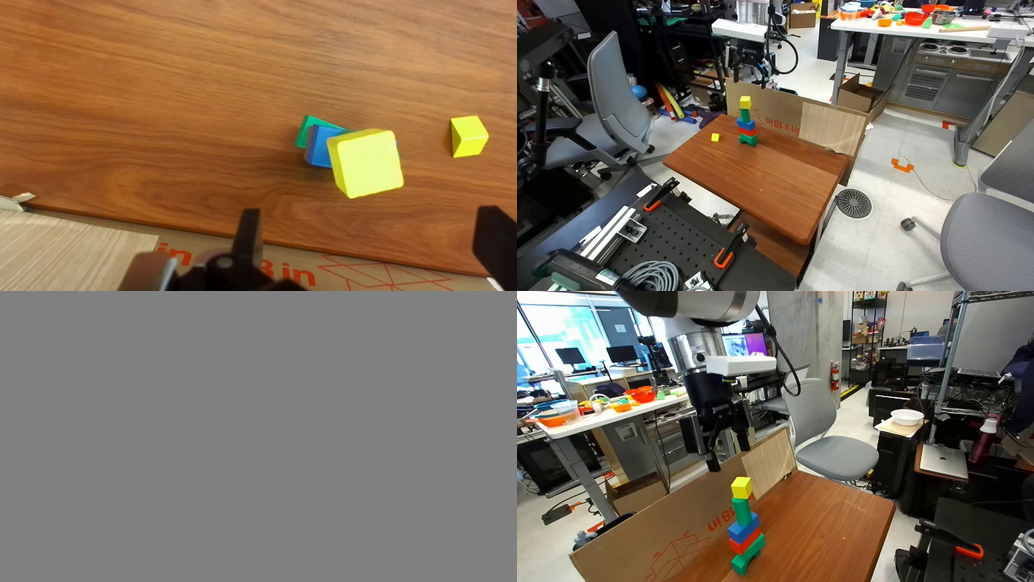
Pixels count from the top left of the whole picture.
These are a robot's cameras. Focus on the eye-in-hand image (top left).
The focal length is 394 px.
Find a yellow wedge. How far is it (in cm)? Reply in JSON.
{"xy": [470, 136], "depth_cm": 39.4}
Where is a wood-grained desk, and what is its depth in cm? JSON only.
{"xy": [174, 79], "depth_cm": 38.0}
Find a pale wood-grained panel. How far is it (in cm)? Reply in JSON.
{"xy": [56, 273], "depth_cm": 32.5}
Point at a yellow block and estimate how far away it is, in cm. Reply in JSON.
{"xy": [371, 164], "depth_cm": 19.8}
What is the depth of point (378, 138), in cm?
19.6
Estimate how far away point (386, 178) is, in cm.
20.0
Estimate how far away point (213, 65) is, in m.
0.382
